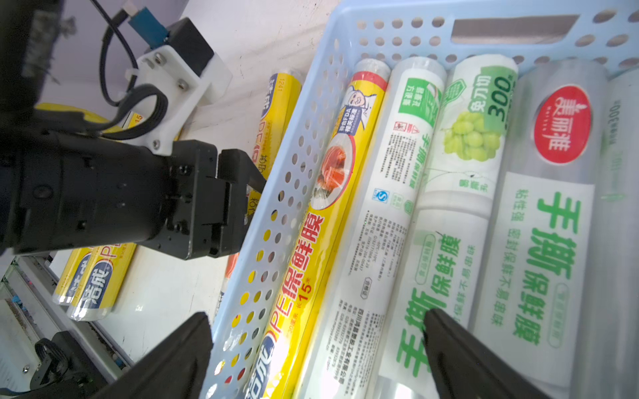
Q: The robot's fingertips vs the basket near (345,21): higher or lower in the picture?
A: The robot's fingertips are lower in the picture.
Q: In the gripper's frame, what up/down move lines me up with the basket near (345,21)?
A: Go 0.127m up.
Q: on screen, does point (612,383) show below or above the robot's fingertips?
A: In the 2D image, point (612,383) is below the robot's fingertips.
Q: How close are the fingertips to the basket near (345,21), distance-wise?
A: 0.214m from the fingertips.
